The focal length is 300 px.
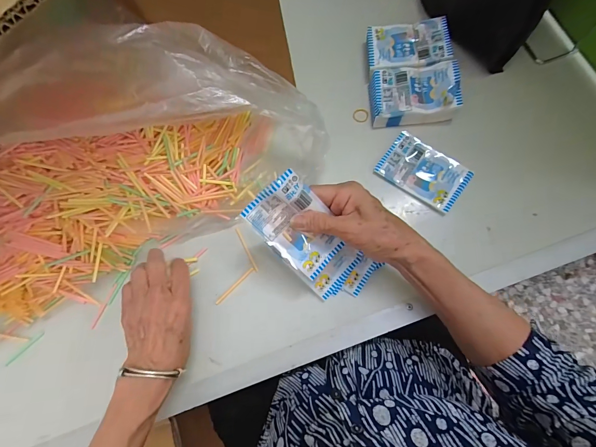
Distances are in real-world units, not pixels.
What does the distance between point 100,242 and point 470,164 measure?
0.584 m

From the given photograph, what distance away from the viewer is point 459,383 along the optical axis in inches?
15.25

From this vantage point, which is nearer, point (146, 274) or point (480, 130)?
point (146, 274)

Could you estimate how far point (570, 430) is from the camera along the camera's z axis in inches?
9.50

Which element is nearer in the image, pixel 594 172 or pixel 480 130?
pixel 594 172

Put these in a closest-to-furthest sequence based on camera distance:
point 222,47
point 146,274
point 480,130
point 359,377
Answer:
point 222,47
point 146,274
point 359,377
point 480,130

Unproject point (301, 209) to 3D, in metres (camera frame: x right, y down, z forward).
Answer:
(0.004, -0.013, 0.293)

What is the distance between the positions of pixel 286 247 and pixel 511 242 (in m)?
0.344

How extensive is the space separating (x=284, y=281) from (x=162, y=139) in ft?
0.812

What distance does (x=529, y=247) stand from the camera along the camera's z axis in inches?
15.95

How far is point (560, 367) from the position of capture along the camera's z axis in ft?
0.899

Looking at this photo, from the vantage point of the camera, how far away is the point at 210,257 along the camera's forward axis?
0.396 meters

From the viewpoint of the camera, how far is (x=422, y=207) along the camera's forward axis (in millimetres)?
382

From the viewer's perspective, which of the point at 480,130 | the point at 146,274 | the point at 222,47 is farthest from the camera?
the point at 480,130

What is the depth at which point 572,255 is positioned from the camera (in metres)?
0.345

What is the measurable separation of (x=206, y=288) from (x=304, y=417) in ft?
0.646

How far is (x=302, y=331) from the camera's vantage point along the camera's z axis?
1.202 ft

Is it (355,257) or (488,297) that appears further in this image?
(355,257)

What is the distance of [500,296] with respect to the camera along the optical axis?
0.949 metres

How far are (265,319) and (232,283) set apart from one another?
0.205ft

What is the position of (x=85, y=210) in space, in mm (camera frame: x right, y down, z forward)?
(-270, -16, 384)

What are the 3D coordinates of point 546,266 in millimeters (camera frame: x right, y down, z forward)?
(281, 49, 342)

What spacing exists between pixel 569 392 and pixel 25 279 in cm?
61.2
